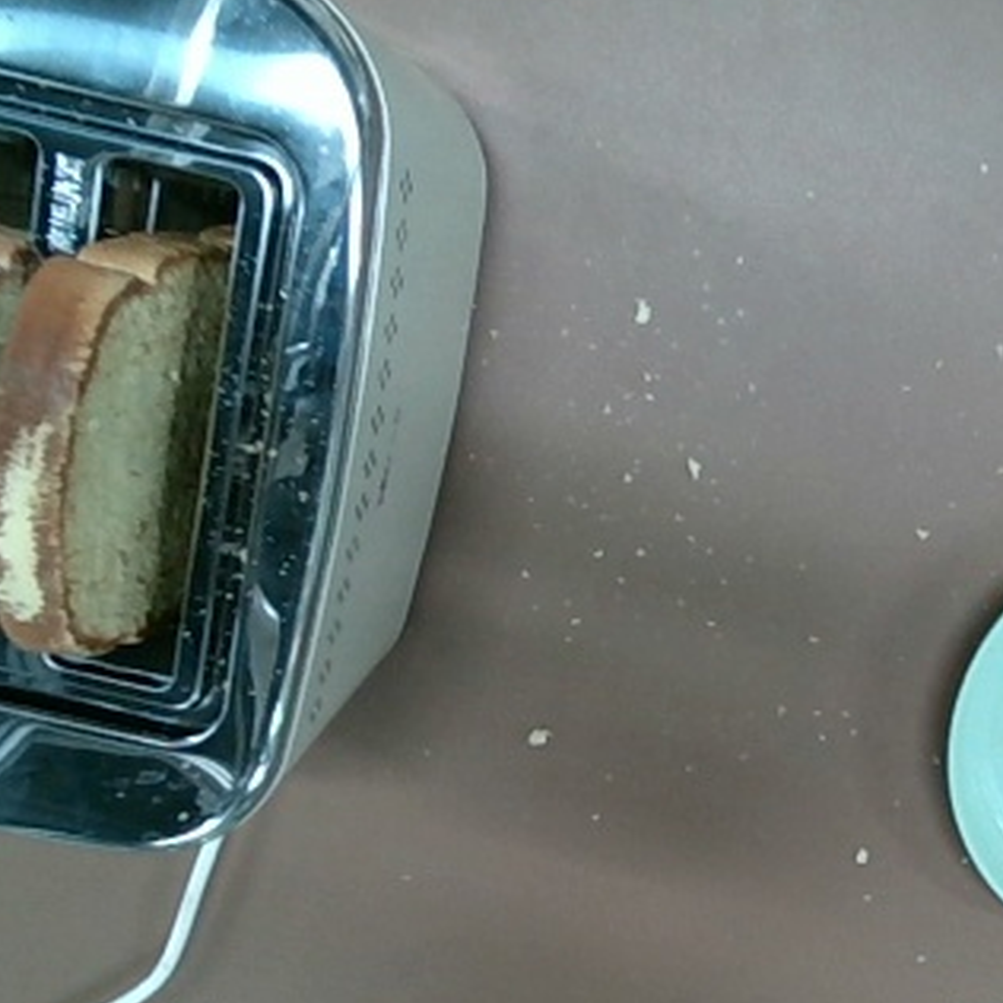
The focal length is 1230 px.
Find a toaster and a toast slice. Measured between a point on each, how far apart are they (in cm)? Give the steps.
Toaster: at (71, 74), depth ≈ 30.0 cm
Toast slice: at (106, 385), depth ≈ 28.6 cm
Difference across the image ≈ 8.0 cm
Depth difference = 30.0 - 28.6 = 1.4 cm
Straight-line distance = √(difference across the image² + depth difference²) = √(8.0² + 1.4²) = 8.1 cm
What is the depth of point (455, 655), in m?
0.53
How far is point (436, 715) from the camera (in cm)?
53.1
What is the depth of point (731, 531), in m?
0.51
